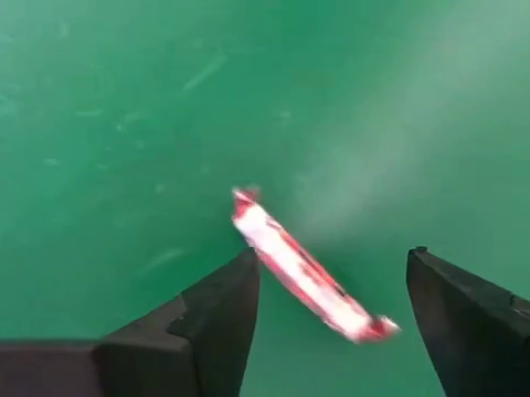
### Forward distance along the gripper's axis, fingertips to the red-and-white wrapped candy @ 305,268 (m)?
0.019 metres

### Q: lateral offset of the red-and-white wrapped candy @ 305,268 from the end effector's fingertips. Use m.
left by 0.009 metres

### Please report the up or down distance, in the wrist camera image, between the gripper's pointing line and the red-and-white wrapped candy @ 305,268. Use m.
down by 0.012 metres

